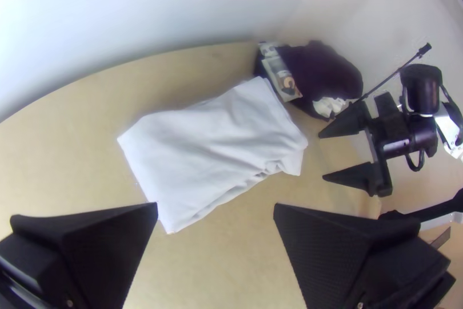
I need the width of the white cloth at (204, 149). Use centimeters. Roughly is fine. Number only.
16
